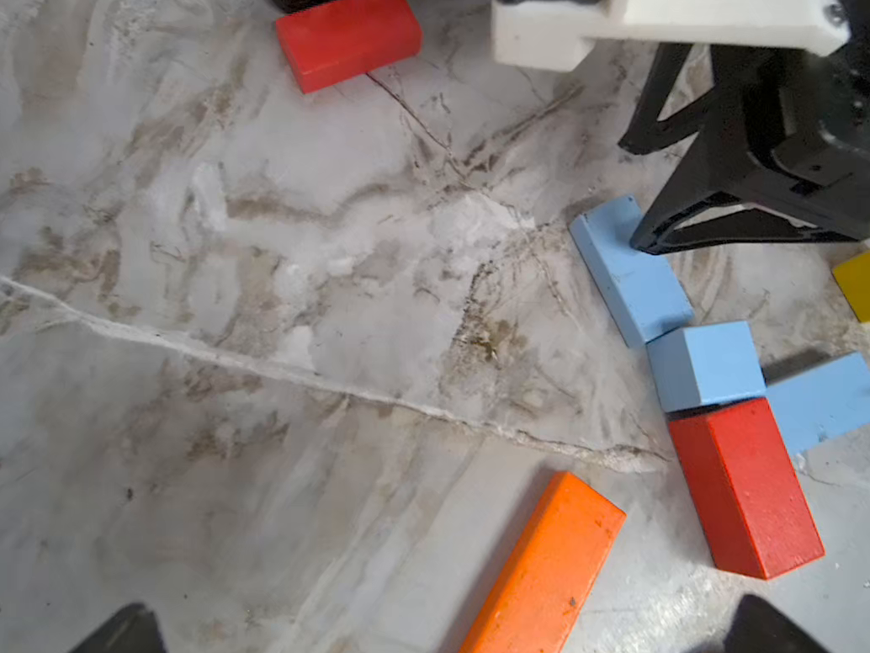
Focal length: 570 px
Lateral offset direction of the blue cube located at (634,278) relative to the TCP: left or right?
Right.
How far past the fingertips, in the pointing direction, is the blue cube located at (634,278)?
Approximately 0.165 metres.
